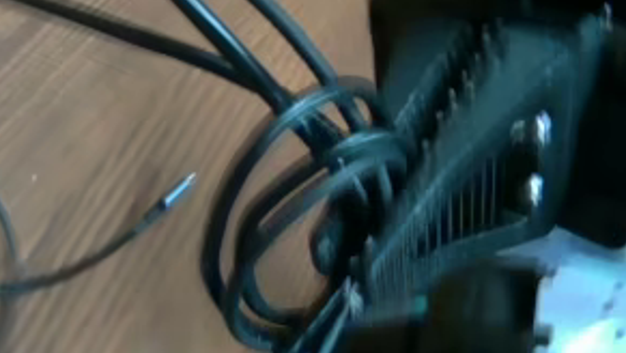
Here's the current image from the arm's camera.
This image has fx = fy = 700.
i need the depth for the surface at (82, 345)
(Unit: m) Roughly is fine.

approx. 0.37m

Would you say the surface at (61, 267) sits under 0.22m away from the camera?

no

